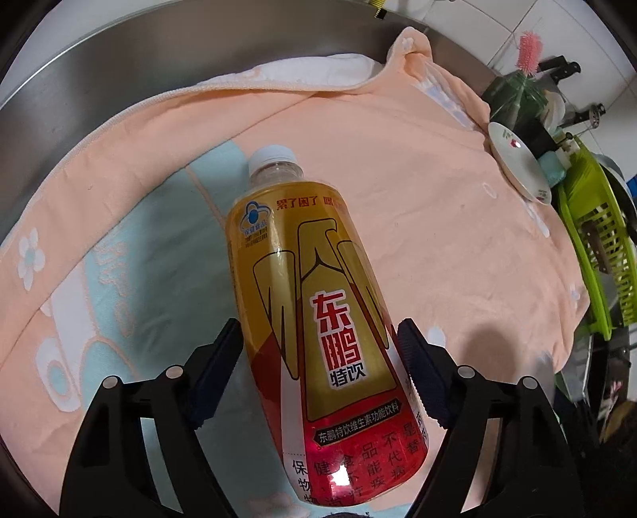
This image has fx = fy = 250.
<question>Give a pixel on a drink bottle, and its distance along the optical axis in cm. Format: JSON</question>
<answer>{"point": [315, 319], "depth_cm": 8.2}</answer>
<question>Would you say pixel (227, 69) or pixel (528, 236) is farther from the camera? Format: JSON</question>
<answer>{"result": "pixel (528, 236)"}</answer>
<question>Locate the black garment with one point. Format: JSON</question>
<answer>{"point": null}</answer>
<question>How much distance separates the camera from the tape measure seen at (438, 80)? Measure in cm. Format: JSON</question>
<answer>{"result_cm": null}</answer>
